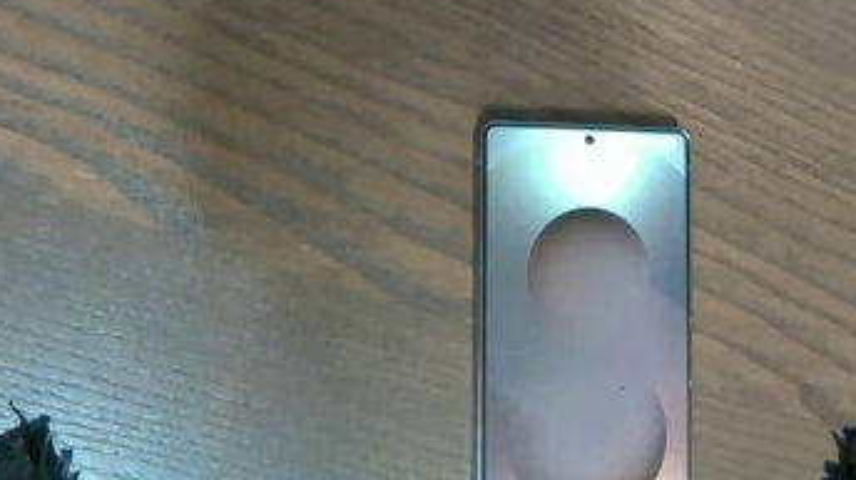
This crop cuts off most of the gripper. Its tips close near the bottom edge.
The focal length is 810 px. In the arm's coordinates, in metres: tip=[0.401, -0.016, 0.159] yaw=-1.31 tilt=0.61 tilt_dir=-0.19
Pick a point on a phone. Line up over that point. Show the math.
Phone: pixel (583, 207)
Going straight down, the gripper lands at: (274, 344)
Error right in the image: about 0.100 m
Error up in the image: about 0.045 m
Image right, in the arm's axes = (cos(yaw), sin(yaw)) = (cos(-1.31), sin(-1.31)) = (0.258, -0.966)
Image up, in the arm's axes = (-sin(yaw), cos(yaw)) = (0.966, 0.258)
Move = error right * image right + error up * image up = 0.100 * (0.258, -0.966) + 0.045 * (0.966, 0.258) = (0.069, -0.085) m
Goal = tip + move = (0.401, -0.016) + (0.069, -0.085) = (0.470, -0.101) m
Distance to move = sqrt(0.069^2 + (-0.085)^2) = 0.109 m
Lined up before the move (within 0.02 m)? 0.109 >= 0.02, so no
